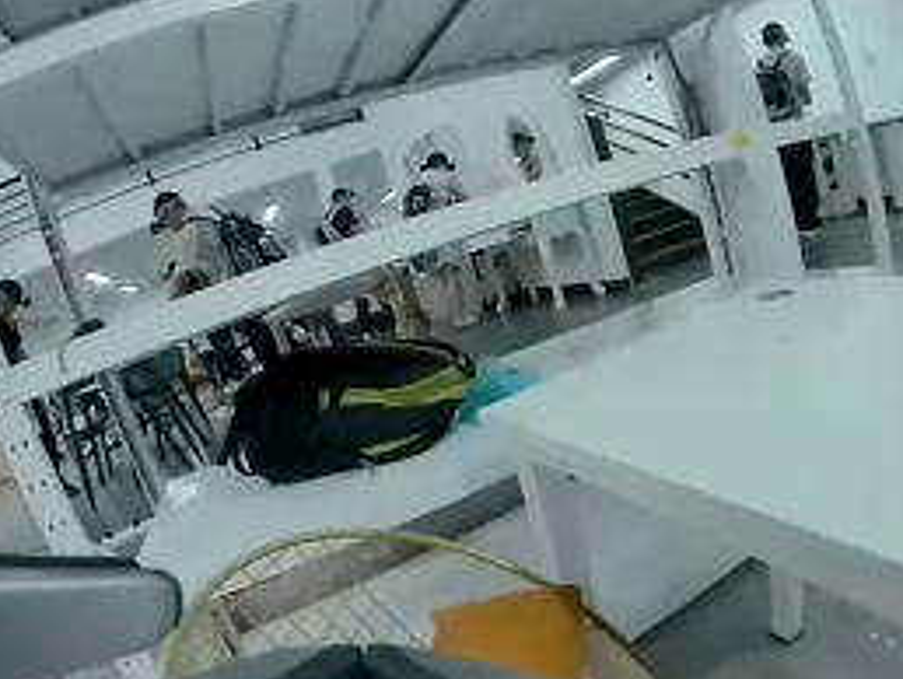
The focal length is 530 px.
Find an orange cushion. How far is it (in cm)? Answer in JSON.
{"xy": [530, 631], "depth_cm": 55.3}
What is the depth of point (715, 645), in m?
0.99
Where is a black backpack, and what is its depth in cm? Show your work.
Pixel: (320, 411)
Edge pixels: (231, 425), (467, 393)
Span in pixels = √((467 − 231)² + (425 − 393)²) = 238 px
Physical span ≈ 42.2 cm
Distance from the camera = focal length × physical span ÷ span in pixels = 530 × 42.2 ÷ 238 = 94.0 cm
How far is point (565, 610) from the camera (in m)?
0.58
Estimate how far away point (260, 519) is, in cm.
86.3
